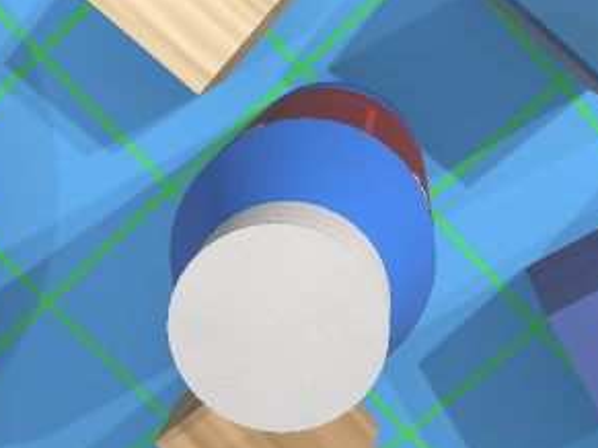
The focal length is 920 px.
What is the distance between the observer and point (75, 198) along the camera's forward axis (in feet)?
0.79

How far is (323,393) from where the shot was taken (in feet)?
0.42

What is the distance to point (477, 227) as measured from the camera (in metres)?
0.23

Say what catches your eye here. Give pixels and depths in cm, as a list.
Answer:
- bottle [301, 259]: 12.4 cm

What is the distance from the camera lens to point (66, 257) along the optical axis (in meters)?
0.24

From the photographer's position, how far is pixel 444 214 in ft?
0.76

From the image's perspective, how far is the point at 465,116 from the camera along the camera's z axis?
0.22 m

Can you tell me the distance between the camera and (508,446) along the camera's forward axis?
245 mm

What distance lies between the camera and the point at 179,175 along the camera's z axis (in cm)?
23.6
